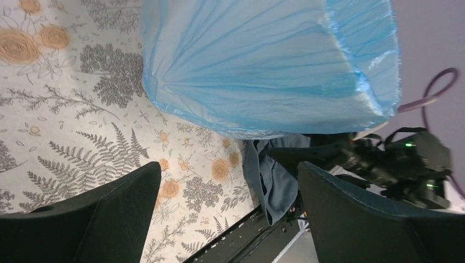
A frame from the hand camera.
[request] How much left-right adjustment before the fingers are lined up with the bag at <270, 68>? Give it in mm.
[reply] Roughly 29 mm to the right.
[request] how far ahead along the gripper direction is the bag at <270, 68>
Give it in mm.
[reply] Approx. 65 mm.
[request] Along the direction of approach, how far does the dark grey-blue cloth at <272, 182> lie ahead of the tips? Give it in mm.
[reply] I'd say 165 mm.
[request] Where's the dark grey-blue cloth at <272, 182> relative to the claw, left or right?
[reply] For the dark grey-blue cloth at <272, 182>, it's right.
